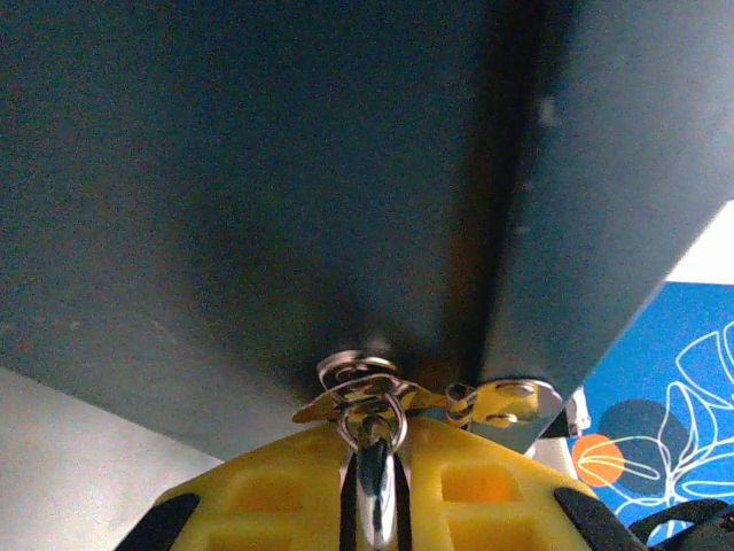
- Could you estimate how far the padlock located at [369, 427] is from the camera? Use a full sentence.
- The depth of the padlock located at [369, 427] is 7.1cm.
- Could you estimate how far the hasp located at [358, 379] is from the camera? Use a full sentence.
- The depth of the hasp located at [358, 379] is 7.5cm.
- Could you estimate how far the surface at [131, 451] is from the camera? Use a full sentence.
- The depth of the surface at [131, 451] is 11.1cm.
- Could you estimate how far the surface at [637, 359] is from the camera? Use a full sentence.
- The depth of the surface at [637, 359] is 56.4cm.
- Could you estimate how far the surface at [607, 320] is from the camera? Use a full sentence.
- The depth of the surface at [607, 320] is 6.4cm.
